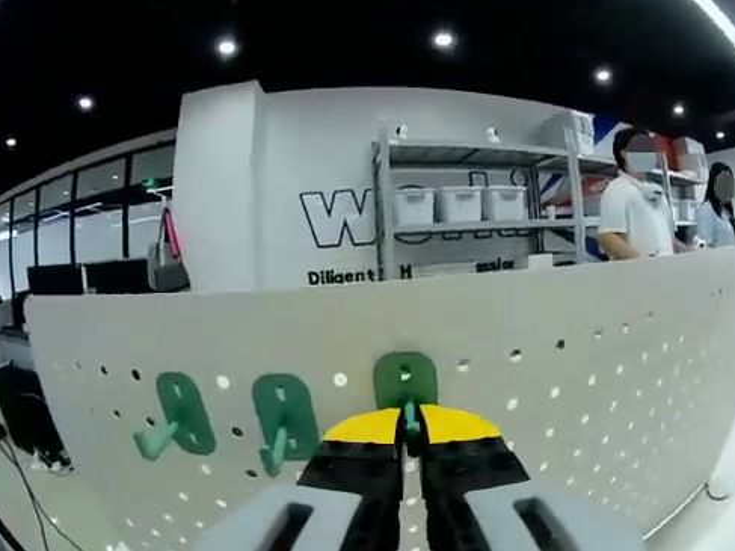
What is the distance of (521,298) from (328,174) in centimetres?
254.9

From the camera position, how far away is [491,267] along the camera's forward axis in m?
2.637

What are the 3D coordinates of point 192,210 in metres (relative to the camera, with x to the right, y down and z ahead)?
(-1.369, -0.475, 2.172)

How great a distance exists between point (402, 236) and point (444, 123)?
3.632ft

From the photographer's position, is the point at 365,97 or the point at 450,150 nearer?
the point at 450,150

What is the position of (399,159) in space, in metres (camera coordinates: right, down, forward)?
(0.220, -0.846, 2.213)

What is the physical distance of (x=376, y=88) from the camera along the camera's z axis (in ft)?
8.151

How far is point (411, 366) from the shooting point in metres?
0.124

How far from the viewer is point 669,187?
2086mm

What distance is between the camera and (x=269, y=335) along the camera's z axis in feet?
0.404

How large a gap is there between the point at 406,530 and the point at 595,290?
167 mm

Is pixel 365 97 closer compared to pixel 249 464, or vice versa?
pixel 249 464

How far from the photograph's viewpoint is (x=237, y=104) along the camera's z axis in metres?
2.139

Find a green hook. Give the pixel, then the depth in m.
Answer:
(408, 385), 0.124 m

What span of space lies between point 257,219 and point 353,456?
8.264ft

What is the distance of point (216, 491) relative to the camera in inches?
5.07

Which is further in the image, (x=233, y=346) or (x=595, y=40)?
(x=595, y=40)

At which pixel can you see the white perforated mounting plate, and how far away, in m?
(622,358), 0.136 m

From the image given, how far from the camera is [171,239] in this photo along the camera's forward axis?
2069 millimetres
